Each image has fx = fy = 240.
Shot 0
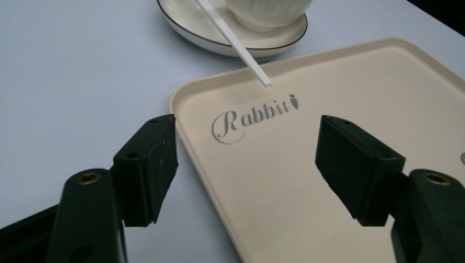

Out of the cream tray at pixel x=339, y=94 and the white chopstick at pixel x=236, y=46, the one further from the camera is the cream tray.
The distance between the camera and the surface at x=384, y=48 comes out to 34.8 centimeters.
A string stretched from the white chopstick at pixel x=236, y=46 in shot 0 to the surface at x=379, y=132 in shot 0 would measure 17.0 centimeters.
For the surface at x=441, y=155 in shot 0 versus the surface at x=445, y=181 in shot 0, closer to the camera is the surface at x=445, y=181 in shot 0.
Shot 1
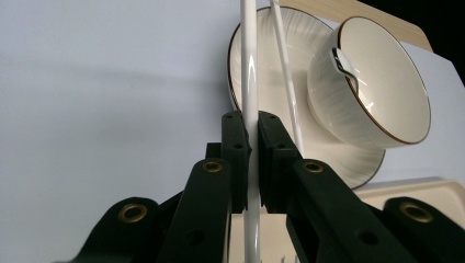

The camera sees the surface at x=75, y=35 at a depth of 16.3 centimeters.
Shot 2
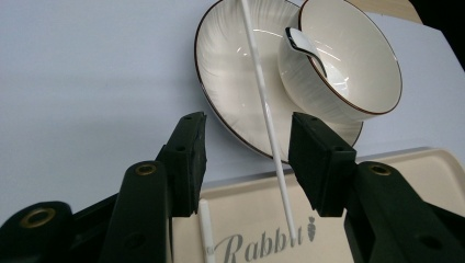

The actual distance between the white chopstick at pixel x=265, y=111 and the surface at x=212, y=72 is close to 5.8 centimeters.
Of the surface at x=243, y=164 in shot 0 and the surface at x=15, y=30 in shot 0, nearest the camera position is the surface at x=243, y=164 in shot 0.
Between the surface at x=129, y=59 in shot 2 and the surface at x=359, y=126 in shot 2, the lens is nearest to the surface at x=129, y=59 in shot 2.
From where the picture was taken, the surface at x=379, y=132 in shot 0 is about 24.4 centimeters away.
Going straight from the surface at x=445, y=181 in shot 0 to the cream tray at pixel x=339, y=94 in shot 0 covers 21.4 centimeters.
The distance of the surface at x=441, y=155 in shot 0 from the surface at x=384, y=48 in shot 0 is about 18.1 centimeters.
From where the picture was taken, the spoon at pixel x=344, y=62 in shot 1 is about 14.7 centimeters away.
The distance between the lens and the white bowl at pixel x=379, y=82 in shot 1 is 23.3 centimeters.
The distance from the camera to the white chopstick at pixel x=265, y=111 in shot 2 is 20.1 centimeters.
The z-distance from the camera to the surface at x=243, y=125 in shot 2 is 20.8 centimeters.
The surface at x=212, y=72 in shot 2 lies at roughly 21.1 centimeters from the camera.
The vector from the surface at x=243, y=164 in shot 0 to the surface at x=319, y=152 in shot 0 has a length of 9.4 centimeters.
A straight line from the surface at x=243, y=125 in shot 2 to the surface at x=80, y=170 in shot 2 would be 12.6 centimeters long.
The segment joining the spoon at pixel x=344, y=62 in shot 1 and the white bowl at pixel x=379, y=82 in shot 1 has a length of 11.4 centimeters.
